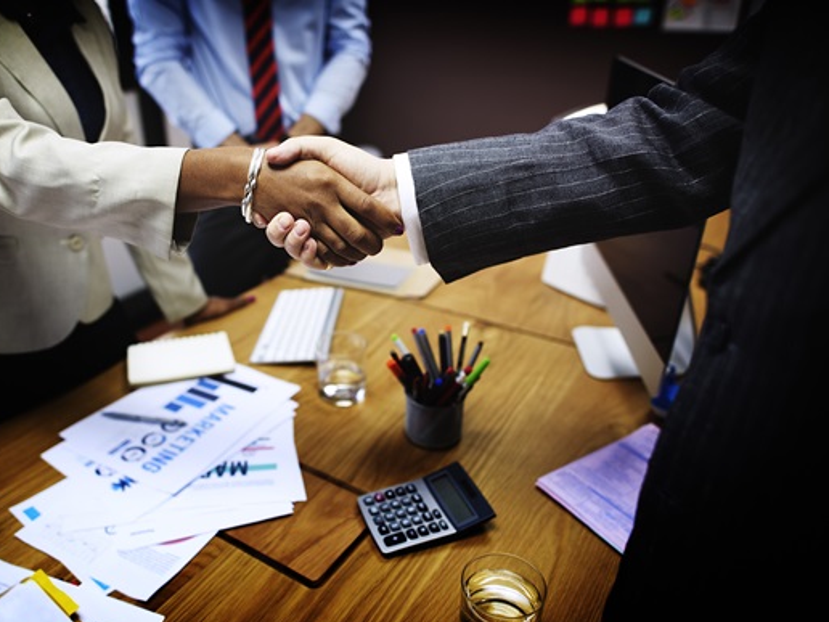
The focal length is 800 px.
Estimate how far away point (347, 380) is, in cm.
113.1
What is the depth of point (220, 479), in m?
0.957
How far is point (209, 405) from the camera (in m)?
1.093
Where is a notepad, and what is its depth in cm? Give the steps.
Pixel: (179, 359)
Edges: (127, 367), (230, 351)
Size in pixels = sqrt((230 - 127)**2 + (367 - 351)**2) = 104 px
Real size ~ 15.4 cm
Depth = focal length * real size / size in pixels = 800 * 15.4 / 104 = 118.5 cm
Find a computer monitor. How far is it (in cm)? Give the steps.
Pixel: (646, 278)
Edges: (627, 60), (659, 410)
Size in pixels = sqrt((659 - 627)**2 + (410 - 60)**2) = 351 px
Real size ~ 47.2 cm
Depth = focal length * real size / size in pixels = 800 * 47.2 / 351 = 107.6 cm
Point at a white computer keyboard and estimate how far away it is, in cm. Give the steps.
Pixel: (298, 323)
Edges: (254, 362), (336, 286)
Size in pixels = sqrt((336 - 254)**2 + (362 - 286)**2) = 112 px
Real size ~ 18.0 cm
Depth = focal length * real size / size in pixels = 800 * 18.0 / 112 = 128.6 cm
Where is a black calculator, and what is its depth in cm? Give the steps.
Pixel: (424, 510)
Edges: (367, 524), (484, 497)
Size in pixels = sqrt((484 - 367)**2 + (524 - 497)**2) = 120 px
Real size ~ 13.4 cm
Depth = focal length * real size / size in pixels = 800 * 13.4 / 120 = 89.3 cm
